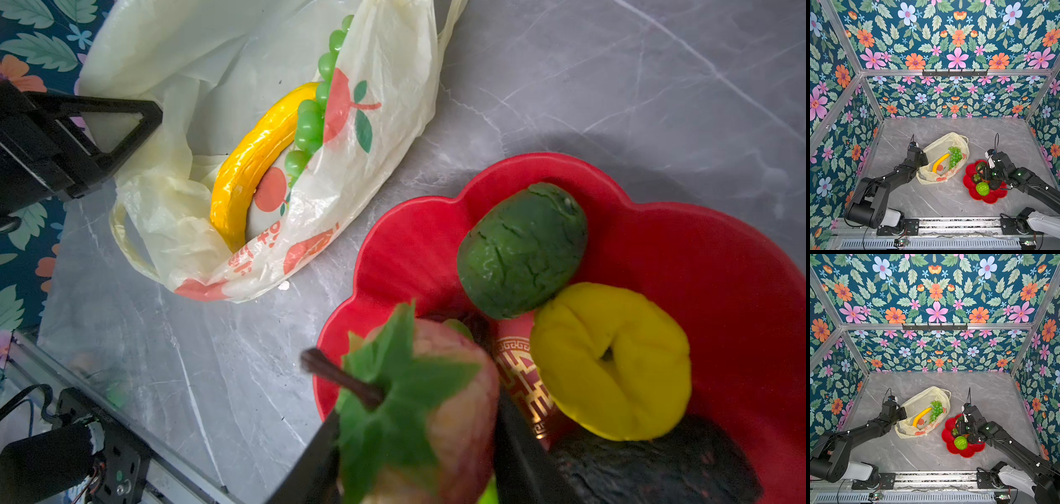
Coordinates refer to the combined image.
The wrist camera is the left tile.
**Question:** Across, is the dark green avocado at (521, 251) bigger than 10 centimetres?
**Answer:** no

